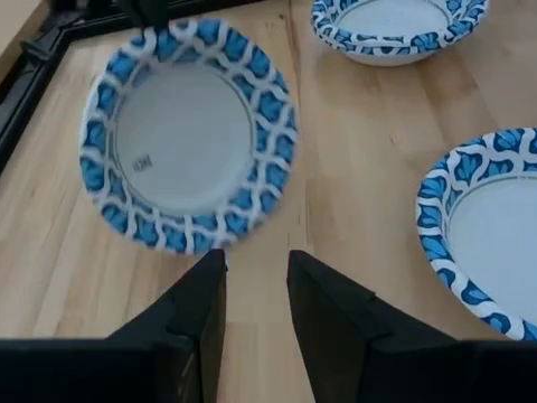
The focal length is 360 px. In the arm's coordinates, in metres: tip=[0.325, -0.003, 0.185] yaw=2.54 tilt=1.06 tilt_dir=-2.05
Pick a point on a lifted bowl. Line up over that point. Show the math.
Lifted bowl: at (188, 132)
Spot straight below the gripper: (307, 402)
Gap right in the picture ≈ -0.061 m
Gap up in the picture ≈ 0.170 m
Picture right, in the arm's axes = (cos(yaw), sin(yaw)) = (cos(2.54), sin(2.54)) = (-0.824, 0.566)
Picture up, in the arm's axes = (-sin(yaw), cos(yaw)) = (-0.566, -0.824)
Move = gap right · picture right + gap up · picture up = -0.061 · (-0.824, 0.566) + 0.170 · (-0.566, -0.824) = (-0.046, -0.175) m
Target = tip + move = (0.325, -0.003) + (-0.046, -0.175) = (0.279, -0.178) m
Distance to move = √((-0.046)² + (-0.175)²) = 0.181 m
Lined up already (within 0.02 m)? 0.181 ≥ 0.02, so no
